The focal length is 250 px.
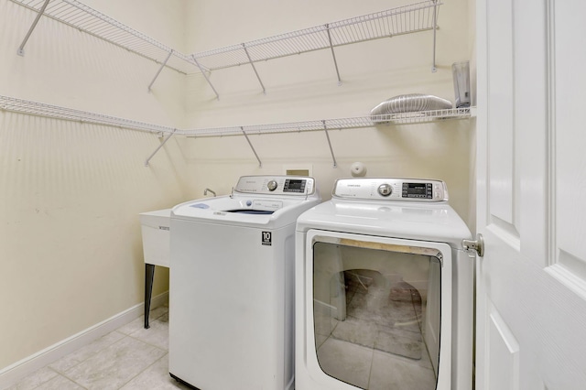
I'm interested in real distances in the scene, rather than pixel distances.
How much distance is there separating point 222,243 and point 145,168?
1.36 metres

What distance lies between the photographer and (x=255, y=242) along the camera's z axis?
1183mm

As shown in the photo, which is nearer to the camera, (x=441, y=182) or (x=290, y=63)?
(x=441, y=182)

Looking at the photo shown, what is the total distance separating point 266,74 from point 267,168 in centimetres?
82

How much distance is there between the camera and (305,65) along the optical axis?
2045mm

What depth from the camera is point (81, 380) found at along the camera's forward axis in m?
1.43

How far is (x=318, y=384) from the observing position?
1132 mm

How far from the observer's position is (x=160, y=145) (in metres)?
2.24

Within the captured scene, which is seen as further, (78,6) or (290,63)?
(290,63)

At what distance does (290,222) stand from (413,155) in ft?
3.40

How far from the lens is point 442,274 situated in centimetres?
90

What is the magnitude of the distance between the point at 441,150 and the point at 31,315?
2753 mm

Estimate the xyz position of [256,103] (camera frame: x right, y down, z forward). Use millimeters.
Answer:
(-323, -814, 2229)

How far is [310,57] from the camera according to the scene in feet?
6.65

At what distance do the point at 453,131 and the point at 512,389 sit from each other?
1.51 metres

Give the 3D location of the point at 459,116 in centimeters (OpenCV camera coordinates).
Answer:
(101, -48, 152)

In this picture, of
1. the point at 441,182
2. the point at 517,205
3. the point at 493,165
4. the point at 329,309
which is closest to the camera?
the point at 517,205

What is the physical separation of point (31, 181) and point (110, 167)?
45 cm

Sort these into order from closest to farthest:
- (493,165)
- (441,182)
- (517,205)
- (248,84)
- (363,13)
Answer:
(517,205) < (493,165) < (441,182) < (363,13) < (248,84)

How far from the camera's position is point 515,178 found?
20.3 inches

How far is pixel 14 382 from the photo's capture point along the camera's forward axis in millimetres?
1403

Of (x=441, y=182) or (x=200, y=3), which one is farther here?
(x=200, y=3)

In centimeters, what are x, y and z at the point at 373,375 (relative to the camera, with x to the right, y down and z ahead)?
(35, 78, 108)
